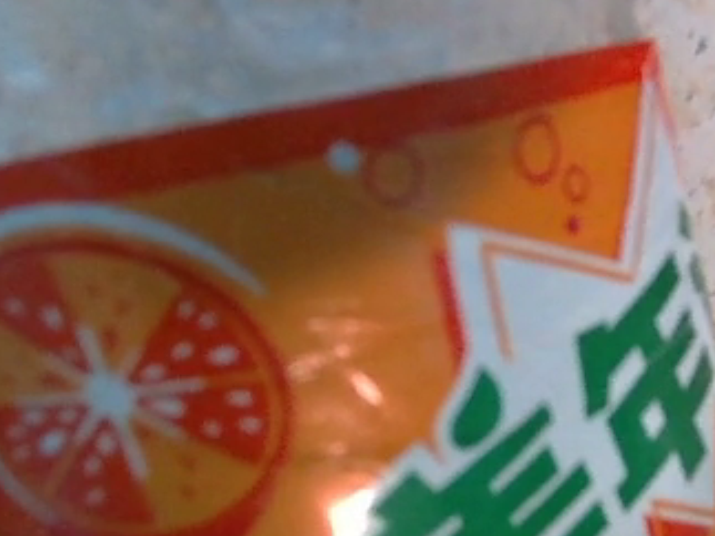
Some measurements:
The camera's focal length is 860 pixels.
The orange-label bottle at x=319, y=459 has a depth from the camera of 5.1 centimetres.
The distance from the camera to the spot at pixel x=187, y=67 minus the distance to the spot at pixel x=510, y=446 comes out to 8.3 centimetres.
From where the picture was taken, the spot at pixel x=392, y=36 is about 13.1 centimetres away.
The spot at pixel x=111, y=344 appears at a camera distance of 5.1 centimetres.
